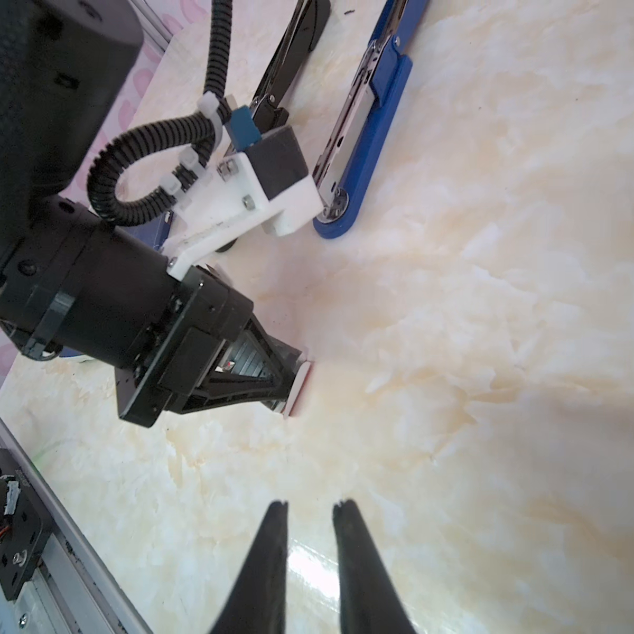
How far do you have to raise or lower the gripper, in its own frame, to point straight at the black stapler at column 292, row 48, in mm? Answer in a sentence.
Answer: For the arm to point straight at the black stapler at column 292, row 48, its up/down shift in the gripper's own frame is 154 millimeters up.
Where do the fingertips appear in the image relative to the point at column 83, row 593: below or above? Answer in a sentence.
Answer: In the image, the fingertips are above the point at column 83, row 593.
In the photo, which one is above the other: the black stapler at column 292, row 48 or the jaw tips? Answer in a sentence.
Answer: The black stapler at column 292, row 48 appears above the jaw tips in the photo.
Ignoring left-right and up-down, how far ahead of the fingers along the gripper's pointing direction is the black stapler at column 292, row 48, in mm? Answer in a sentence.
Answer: The approach depth from the fingertips to the black stapler at column 292, row 48 is about 373 millimeters.
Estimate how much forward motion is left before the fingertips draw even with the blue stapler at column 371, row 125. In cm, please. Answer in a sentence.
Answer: Only counting the approach direction, the blue stapler at column 371, row 125 is forward of the fingertip plane by 24.6 centimeters.
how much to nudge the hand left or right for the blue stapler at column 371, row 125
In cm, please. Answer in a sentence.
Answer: The left/right displacement of the blue stapler at column 371, row 125 relative to the tool tip is 5.2 centimeters to the right.
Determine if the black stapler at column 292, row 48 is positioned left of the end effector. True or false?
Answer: True
